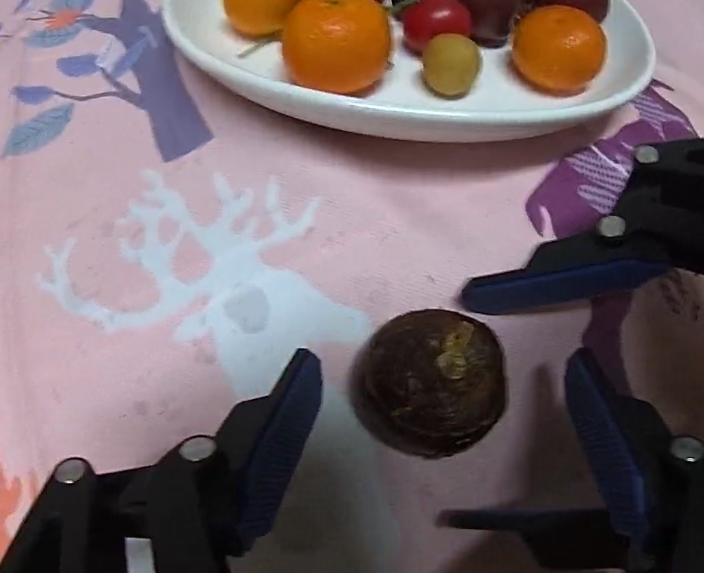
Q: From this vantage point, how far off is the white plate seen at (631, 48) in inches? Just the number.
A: 7.2
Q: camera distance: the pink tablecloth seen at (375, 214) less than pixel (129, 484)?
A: no
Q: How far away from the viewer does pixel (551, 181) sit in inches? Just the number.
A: 6.7
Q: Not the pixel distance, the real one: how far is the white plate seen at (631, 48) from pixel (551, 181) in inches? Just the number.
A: 4.0
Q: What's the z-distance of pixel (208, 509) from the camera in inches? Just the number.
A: 2.8
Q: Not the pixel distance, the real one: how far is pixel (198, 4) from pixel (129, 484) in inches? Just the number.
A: 8.3
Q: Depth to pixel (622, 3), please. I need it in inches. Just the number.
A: 7.8
